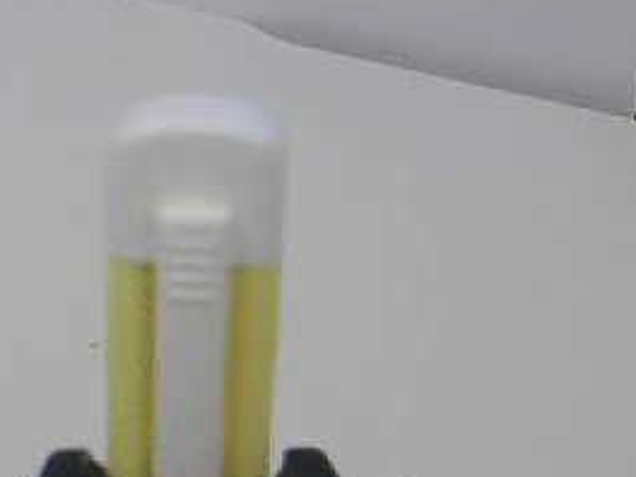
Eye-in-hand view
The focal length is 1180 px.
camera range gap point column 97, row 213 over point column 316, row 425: 5.3 inches
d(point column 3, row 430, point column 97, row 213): 7.3 inches
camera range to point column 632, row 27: 32.9 inches
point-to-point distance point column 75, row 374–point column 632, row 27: 19.6 inches
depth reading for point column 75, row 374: 20.1 inches
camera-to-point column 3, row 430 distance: 18.7 inches
